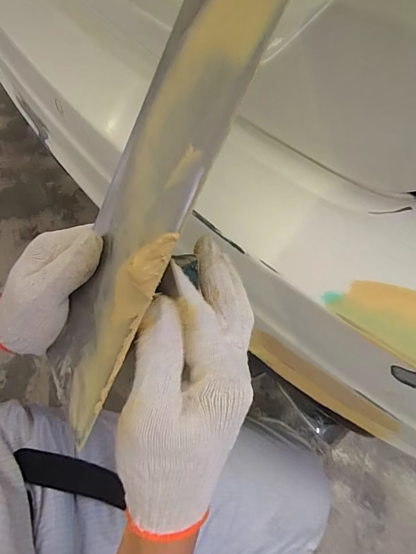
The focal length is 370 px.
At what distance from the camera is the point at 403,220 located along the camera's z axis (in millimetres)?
289

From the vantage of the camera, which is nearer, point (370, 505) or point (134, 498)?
point (134, 498)

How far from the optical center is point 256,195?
331mm

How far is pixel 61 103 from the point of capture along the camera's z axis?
43.6cm

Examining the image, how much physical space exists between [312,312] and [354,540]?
0.663 m

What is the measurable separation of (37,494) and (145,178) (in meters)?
0.394

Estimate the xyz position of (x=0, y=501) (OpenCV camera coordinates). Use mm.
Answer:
(-169, 178, 332)

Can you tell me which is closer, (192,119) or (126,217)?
(192,119)

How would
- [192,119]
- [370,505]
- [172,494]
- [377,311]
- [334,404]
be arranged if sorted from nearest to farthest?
[192,119] < [172,494] < [377,311] < [334,404] < [370,505]

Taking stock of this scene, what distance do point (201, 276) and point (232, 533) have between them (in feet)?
1.398

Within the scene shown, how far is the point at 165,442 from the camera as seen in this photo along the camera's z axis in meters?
0.211

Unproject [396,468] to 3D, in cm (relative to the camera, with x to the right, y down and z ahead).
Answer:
(38.6, 38.1, 83.3)

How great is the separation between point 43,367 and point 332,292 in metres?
0.739

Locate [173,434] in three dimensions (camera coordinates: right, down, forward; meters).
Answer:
(-0.018, 0.081, 0.213)

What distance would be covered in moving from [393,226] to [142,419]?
230mm

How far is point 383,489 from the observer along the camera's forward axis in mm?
820

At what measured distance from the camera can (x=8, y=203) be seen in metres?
1.003

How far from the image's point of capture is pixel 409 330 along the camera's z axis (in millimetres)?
303

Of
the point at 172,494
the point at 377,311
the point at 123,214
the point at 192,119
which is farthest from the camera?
the point at 377,311

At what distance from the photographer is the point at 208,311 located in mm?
235

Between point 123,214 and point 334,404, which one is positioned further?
point 334,404

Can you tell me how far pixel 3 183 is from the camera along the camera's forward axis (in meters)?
1.047

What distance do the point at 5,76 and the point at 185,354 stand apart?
61.6 cm
